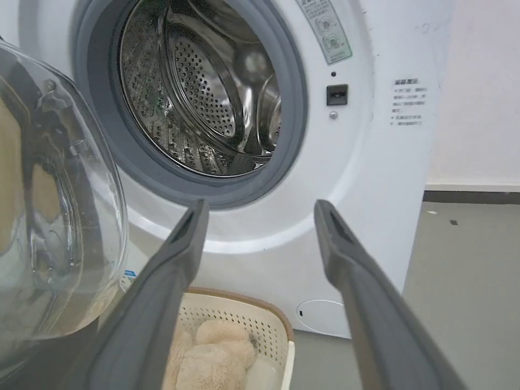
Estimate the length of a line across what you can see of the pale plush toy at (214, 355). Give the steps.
Actual size ≈ 12.6 cm
Endpoints: (184, 355), (255, 355)
Size in the image = 255 - 184 = 71 px
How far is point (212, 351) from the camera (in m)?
0.437
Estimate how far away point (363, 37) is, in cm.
24.7
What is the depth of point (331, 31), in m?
0.259
